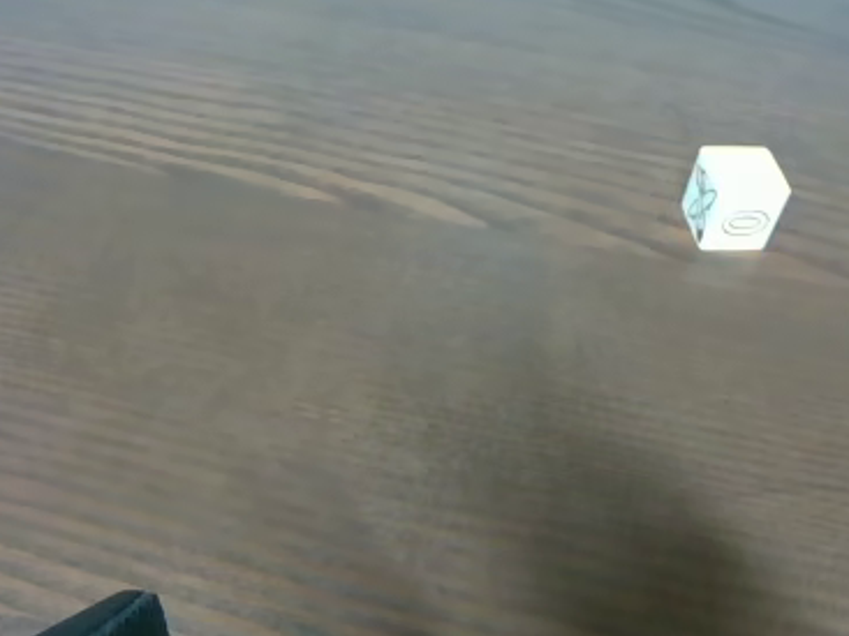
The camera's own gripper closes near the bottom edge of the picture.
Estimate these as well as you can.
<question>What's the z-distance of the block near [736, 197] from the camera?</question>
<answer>~29.3 cm</answer>
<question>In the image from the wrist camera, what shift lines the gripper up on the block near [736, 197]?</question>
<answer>8.9 cm right; 0.3 cm up</answer>
